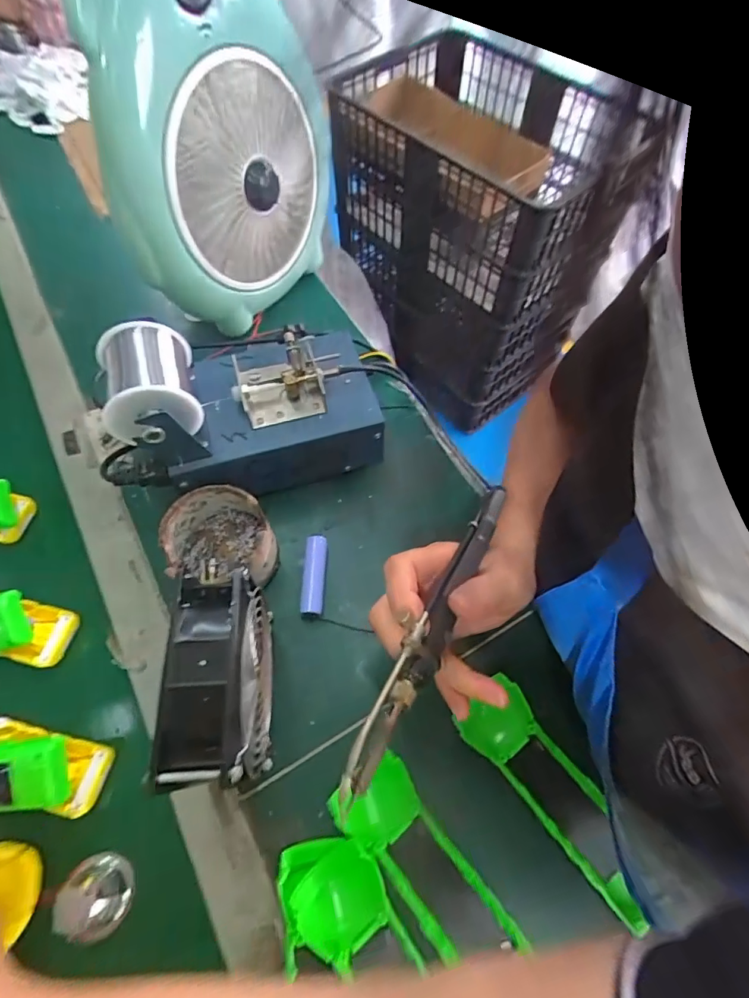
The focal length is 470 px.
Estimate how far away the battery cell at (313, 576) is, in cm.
39.2
